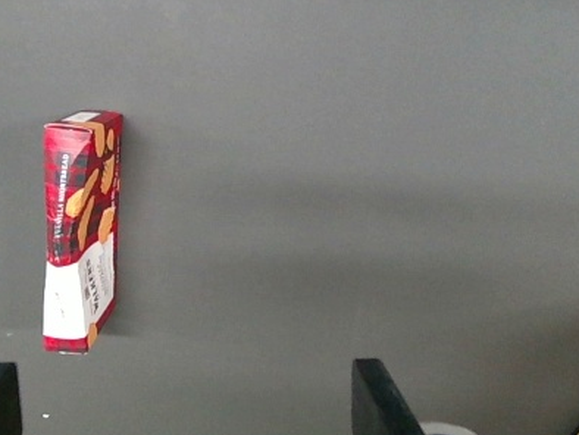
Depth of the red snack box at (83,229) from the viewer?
45.0 centimetres
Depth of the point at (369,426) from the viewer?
12.8 centimetres
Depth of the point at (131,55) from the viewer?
49.3 centimetres
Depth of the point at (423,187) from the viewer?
56.1 centimetres
